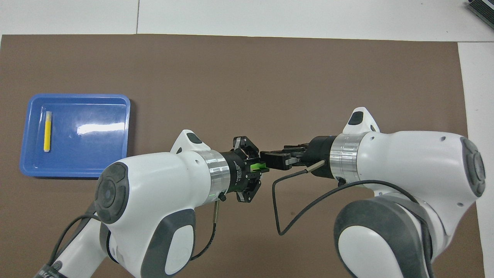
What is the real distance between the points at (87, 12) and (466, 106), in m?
1.359
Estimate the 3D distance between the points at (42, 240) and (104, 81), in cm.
53.5
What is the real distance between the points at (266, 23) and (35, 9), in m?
0.830
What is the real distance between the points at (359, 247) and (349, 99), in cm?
69.4
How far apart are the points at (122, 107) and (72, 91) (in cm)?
18.6
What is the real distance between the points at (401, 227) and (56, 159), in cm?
97.3
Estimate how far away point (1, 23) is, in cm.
93.9
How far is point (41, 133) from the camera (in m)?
0.870
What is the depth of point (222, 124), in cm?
89.1
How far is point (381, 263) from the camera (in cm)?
28.2
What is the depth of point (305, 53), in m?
0.932
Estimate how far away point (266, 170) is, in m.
0.589
